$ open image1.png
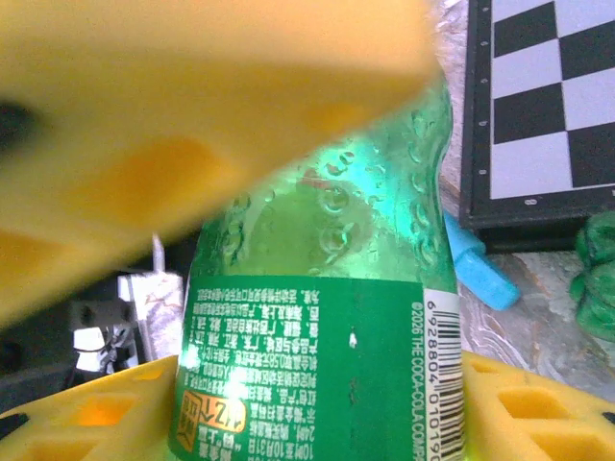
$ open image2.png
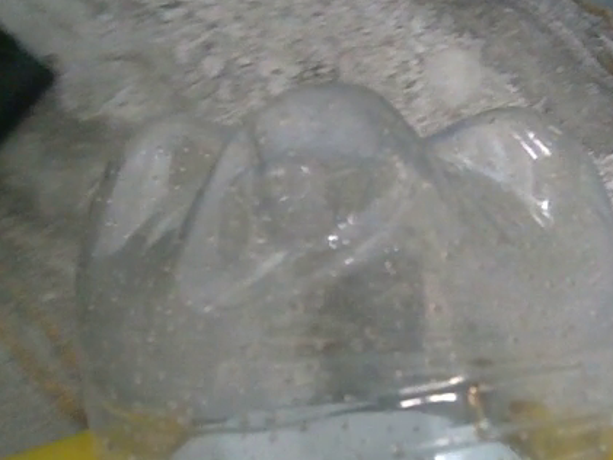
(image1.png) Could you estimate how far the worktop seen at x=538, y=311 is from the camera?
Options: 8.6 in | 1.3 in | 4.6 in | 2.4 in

8.6 in

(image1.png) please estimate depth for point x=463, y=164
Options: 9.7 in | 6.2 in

9.7 in

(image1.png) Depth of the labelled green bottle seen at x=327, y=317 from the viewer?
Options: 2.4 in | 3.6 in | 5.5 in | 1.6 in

2.4 in

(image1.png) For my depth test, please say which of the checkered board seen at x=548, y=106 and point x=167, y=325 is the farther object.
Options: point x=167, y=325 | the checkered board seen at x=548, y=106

point x=167, y=325

